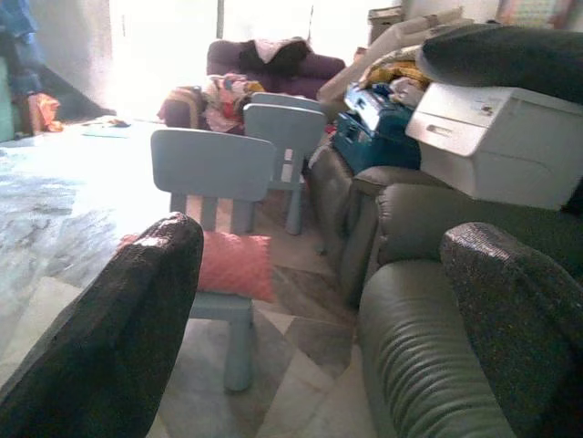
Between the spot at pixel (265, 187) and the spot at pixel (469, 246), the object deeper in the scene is the spot at pixel (265, 187).
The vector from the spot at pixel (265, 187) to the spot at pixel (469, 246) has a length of 101.7 cm.
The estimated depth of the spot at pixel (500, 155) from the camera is 95.7 cm.
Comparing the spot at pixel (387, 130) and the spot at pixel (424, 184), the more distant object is the spot at pixel (387, 130).
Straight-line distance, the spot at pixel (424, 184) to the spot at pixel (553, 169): 33.4 cm.
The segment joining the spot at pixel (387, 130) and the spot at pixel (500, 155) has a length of 40.7 cm.
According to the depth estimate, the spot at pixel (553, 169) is 100.6 cm from the camera.
